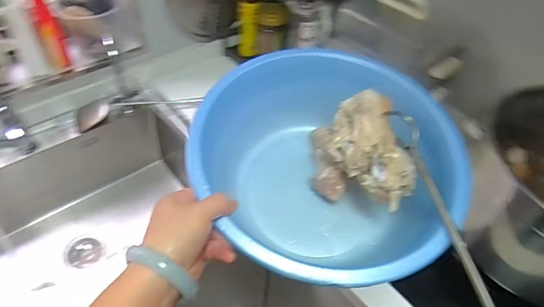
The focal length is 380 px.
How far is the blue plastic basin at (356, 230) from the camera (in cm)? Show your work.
Endpoints: (186, 168), (471, 168)
Physical span ~ 35.0 cm
Apparent span = 471 - 186 = 285 px
Depth = focal length * physical span / apparent span = 380 * 35.0 / 285 = 46.7 cm
